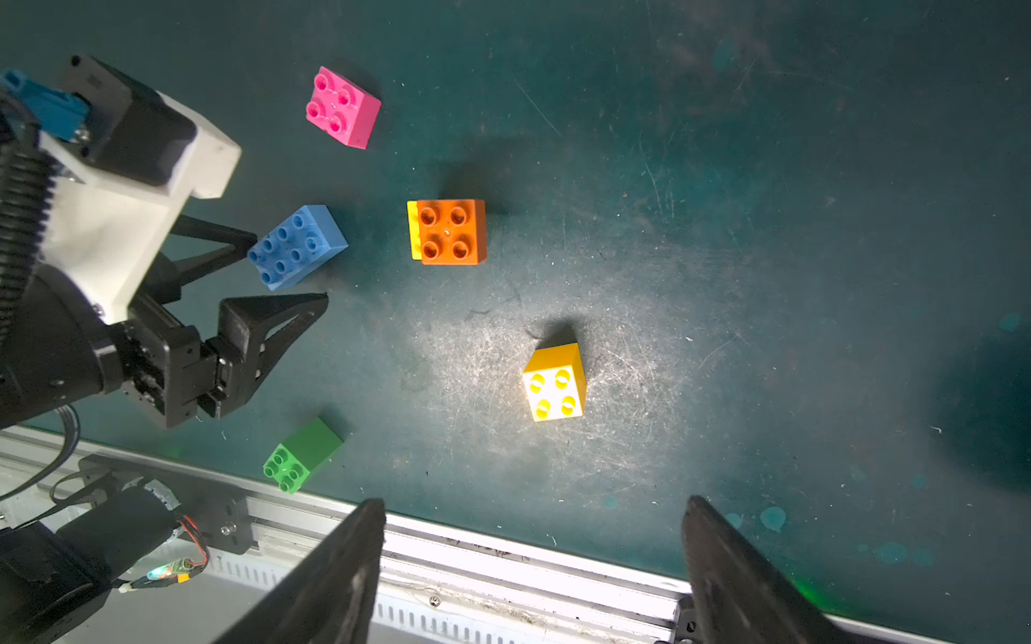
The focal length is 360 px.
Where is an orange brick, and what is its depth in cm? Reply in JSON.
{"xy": [452, 220], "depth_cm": 18.6}
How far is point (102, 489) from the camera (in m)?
0.347
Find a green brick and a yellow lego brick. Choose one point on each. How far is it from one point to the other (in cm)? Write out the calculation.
Green brick: pixel (302, 452), depth ≈ 29.0 cm
Yellow lego brick: pixel (553, 374), depth ≈ 22.0 cm
Difference in the image plane ≈ 20.8 cm
Depth difference = 29.0 - 22.0 = 7.0 cm
Distance = sqrt(difference in the image plane^2 + depth difference^2) = sqrt(20.8^2 + 7.0^2) = 21.9 cm
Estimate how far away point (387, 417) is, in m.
0.303
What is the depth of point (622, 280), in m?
0.237
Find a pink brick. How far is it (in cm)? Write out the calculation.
Location: (341, 105)
Opposite edges: (329, 133), (355, 85)
Size in the image = sqrt((355 - 329)^2 + (133 - 85)^2) = 55 px
True size ≈ 3.2 cm
Depth = focal length * true size / size in the image = 360 * 3.2 / 55 = 20.9 cm
